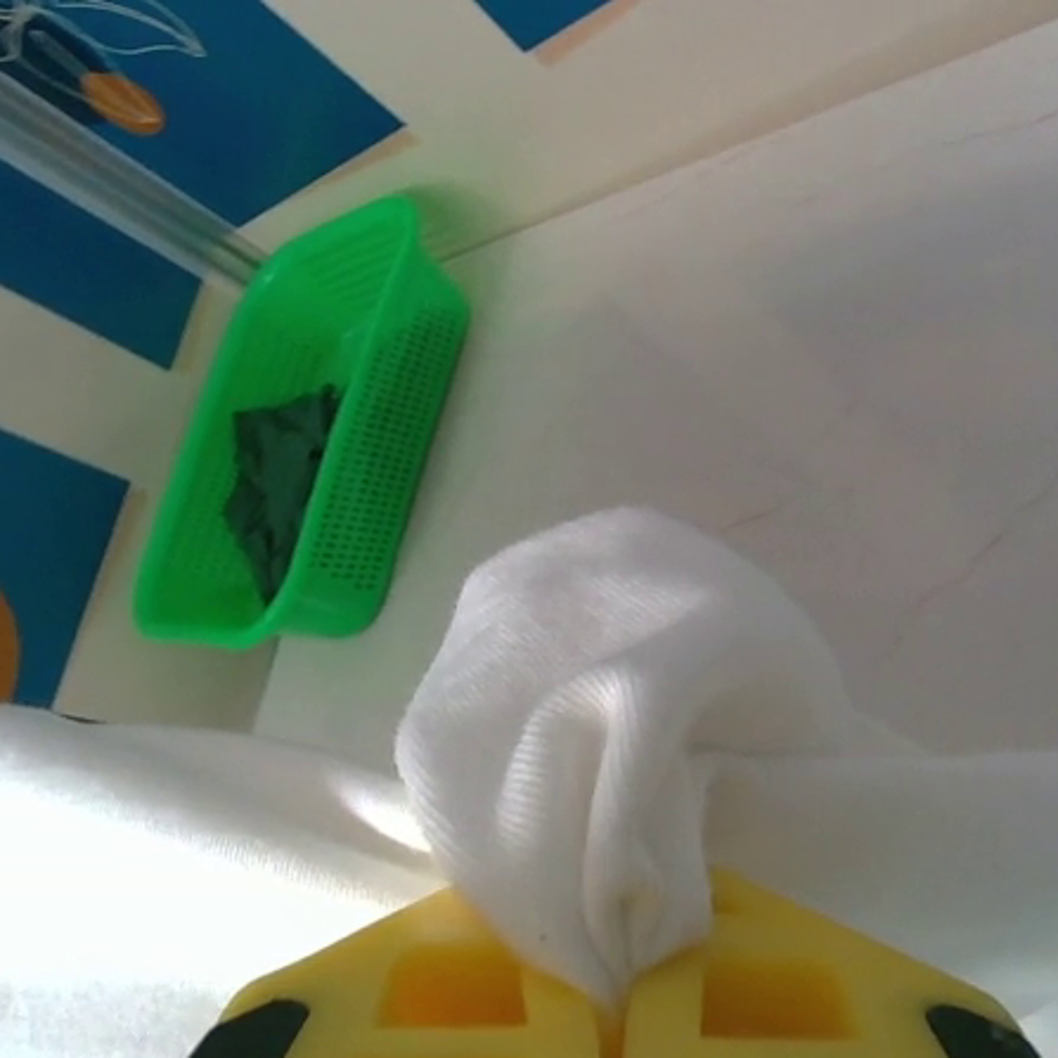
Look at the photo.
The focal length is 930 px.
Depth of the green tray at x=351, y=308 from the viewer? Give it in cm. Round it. 87 cm
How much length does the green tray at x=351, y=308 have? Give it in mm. 363 mm
